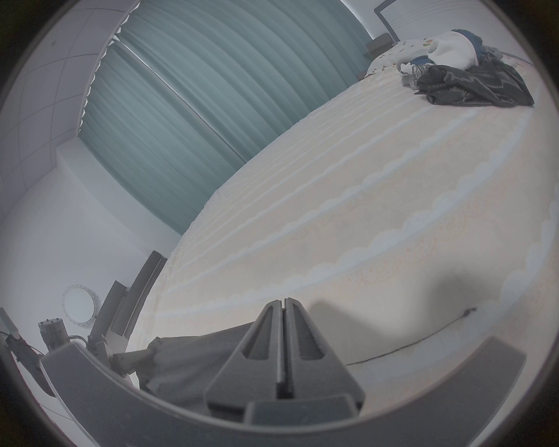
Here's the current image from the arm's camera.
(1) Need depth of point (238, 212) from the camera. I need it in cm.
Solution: 37.8 cm, roughly.
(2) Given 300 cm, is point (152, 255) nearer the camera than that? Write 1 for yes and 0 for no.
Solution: 1
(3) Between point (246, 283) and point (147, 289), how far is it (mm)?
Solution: roughly 2186 mm
